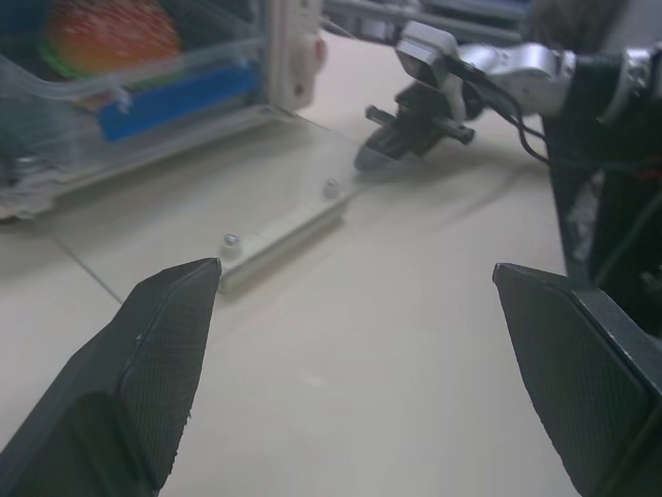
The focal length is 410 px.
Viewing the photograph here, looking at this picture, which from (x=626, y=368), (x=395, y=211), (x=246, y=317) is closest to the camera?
(x=626, y=368)

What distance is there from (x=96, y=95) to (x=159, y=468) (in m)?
0.27

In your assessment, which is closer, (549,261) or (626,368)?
(626,368)

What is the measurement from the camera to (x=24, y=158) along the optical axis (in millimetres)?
262

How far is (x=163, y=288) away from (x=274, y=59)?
0.34 m

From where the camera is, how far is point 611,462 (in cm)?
6.2

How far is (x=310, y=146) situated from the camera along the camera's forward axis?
1.289 feet

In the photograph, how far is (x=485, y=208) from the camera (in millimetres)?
351

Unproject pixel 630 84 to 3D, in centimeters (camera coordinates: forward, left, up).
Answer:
(36.1, -26.8, 14.9)

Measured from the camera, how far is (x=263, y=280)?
256 mm

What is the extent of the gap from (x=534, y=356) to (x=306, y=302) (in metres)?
0.17

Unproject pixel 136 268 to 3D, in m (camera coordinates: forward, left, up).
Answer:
(0.252, 0.121, -0.011)

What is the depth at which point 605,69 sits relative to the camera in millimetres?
365

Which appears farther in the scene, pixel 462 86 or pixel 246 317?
pixel 462 86

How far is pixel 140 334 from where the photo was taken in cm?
6.4

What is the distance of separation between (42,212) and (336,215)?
0.21 metres

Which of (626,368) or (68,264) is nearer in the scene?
(626,368)

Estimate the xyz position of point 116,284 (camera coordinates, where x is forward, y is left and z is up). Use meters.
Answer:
(0.241, 0.128, -0.020)

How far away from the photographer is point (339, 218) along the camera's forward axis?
0.31 meters

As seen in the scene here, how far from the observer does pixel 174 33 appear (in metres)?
0.31

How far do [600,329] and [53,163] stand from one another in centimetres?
30.8

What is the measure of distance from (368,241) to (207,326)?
215 millimetres

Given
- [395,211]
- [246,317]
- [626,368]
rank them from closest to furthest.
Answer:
[626,368] → [246,317] → [395,211]
